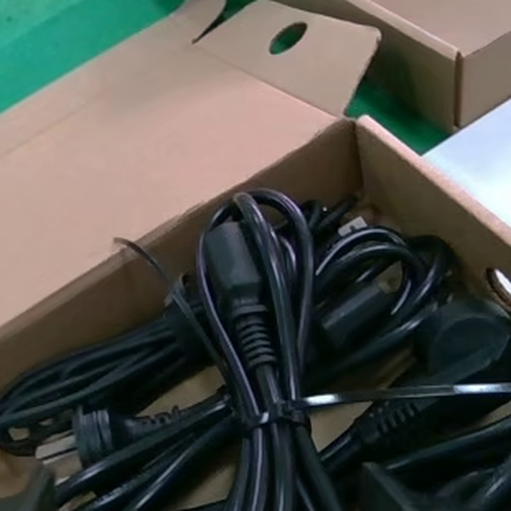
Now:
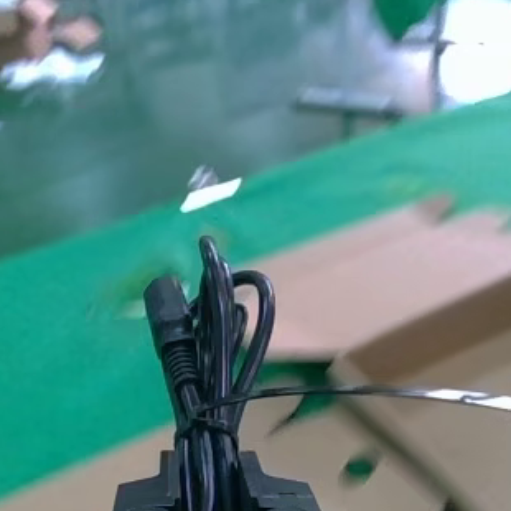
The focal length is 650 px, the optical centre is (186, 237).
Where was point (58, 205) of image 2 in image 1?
out of view
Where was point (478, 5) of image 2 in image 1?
out of view
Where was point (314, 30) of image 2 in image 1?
out of view
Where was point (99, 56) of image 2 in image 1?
out of view
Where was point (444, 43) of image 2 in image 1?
out of view
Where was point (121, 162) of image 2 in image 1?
out of view
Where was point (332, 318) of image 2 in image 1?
out of view
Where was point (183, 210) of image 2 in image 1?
out of view
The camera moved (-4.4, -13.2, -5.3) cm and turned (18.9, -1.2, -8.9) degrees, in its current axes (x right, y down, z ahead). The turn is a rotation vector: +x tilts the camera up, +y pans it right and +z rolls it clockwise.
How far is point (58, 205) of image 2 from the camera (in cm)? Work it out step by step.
Same point in image 1: out of view, so can't triangulate
Estimated depth ≈ 272.4 cm
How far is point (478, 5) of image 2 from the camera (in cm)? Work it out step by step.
Same point in image 1: out of view, so can't triangulate
Estimated depth ≈ 389.3 cm
